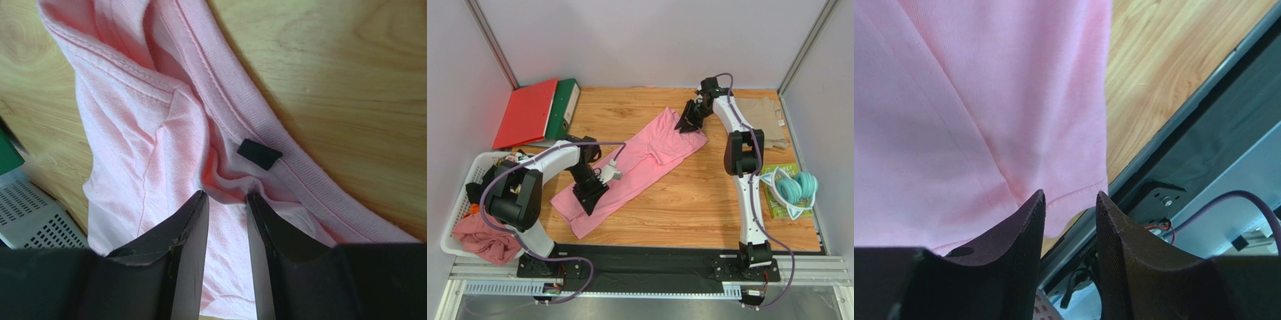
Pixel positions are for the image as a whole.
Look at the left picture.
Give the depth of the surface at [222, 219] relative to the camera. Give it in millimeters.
162 millimeters, roughly.
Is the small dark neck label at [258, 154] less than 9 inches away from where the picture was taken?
Yes.
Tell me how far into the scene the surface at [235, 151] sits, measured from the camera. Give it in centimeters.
Roughly 12.7 centimeters.
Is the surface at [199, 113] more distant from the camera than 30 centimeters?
No.
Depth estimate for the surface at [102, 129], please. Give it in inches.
Estimated at 7.2 inches.
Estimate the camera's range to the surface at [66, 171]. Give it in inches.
About 15.4 inches.
